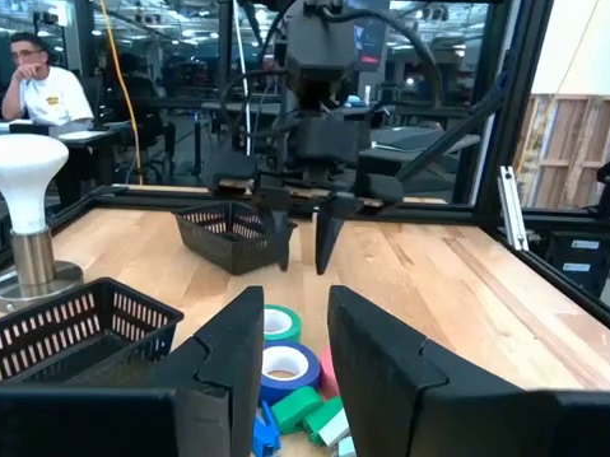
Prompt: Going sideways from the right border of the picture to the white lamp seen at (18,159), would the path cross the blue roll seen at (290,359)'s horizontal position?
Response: yes

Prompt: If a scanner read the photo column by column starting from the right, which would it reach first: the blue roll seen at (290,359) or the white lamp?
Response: the blue roll

